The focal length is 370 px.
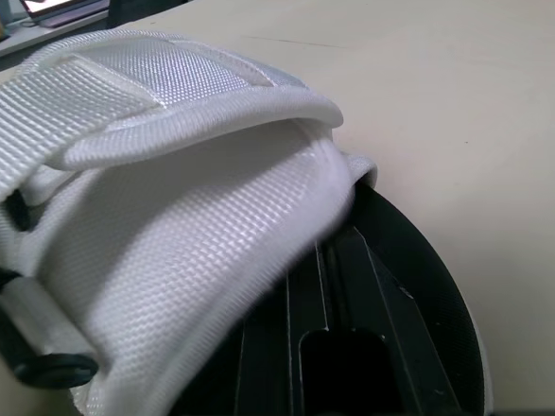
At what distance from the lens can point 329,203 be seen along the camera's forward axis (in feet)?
0.239

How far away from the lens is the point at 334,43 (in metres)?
0.292

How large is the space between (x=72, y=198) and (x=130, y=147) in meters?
0.019

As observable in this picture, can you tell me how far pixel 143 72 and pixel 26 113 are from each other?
22mm

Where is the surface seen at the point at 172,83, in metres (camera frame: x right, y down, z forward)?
(-0.020, -0.024, 0.073)

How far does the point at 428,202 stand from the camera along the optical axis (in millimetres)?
134

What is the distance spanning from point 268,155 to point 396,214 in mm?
45

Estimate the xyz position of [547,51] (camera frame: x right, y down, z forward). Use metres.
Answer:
(0.144, -0.084, 0.194)

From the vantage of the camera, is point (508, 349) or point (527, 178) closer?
point (508, 349)

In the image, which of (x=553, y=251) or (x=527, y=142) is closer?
(x=553, y=251)

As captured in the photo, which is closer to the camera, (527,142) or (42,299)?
(42,299)

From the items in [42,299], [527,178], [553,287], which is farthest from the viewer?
[527,178]

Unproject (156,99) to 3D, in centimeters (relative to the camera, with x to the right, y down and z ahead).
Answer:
(-2.2, -2.0, 6.9)

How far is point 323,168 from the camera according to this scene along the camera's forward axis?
0.252 feet

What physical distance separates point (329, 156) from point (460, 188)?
79 mm

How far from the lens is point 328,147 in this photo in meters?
0.081

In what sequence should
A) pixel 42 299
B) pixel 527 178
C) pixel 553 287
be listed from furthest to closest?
pixel 527 178, pixel 553 287, pixel 42 299

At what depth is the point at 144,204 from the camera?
0.069 metres

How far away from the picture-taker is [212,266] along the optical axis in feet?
0.202

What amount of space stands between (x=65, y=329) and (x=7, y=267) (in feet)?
0.067

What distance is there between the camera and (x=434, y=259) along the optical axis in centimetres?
9.1

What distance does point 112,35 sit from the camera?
8.6 centimetres

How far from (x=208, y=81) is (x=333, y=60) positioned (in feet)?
0.697
